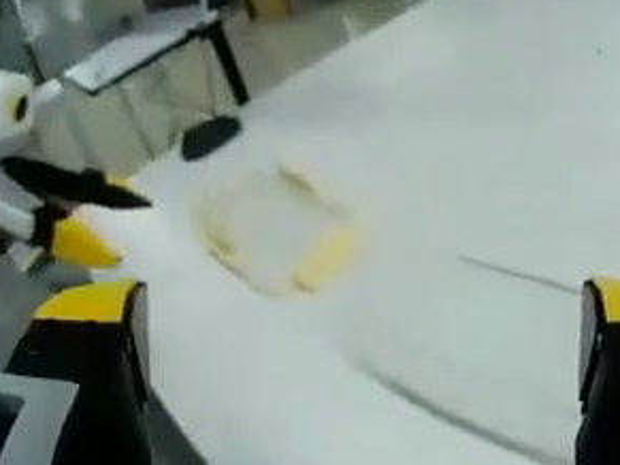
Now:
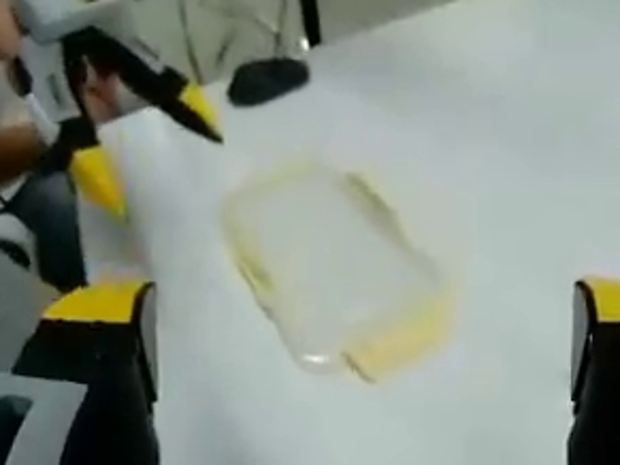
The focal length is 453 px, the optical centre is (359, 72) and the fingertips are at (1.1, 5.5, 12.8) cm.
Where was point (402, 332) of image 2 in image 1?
[330, 257]
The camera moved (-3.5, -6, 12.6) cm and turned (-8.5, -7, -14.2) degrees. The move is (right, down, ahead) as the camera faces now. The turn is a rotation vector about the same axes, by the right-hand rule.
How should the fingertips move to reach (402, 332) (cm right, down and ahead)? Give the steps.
In image 1: (330, 257)
Lens distortion: too large to triangulate
Depth by eye ≈ 23.3 cm
Right of the camera ≈ 2.5 cm
Down from the camera ≈ 15.2 cm
From the fingertips = (right, down, depth) − fingertips = (2.5, 15.2, 23.3) − (1.1, 5.5, 12.8) = (1.4, 9.7, 10.5) cm
Between the fingers? no
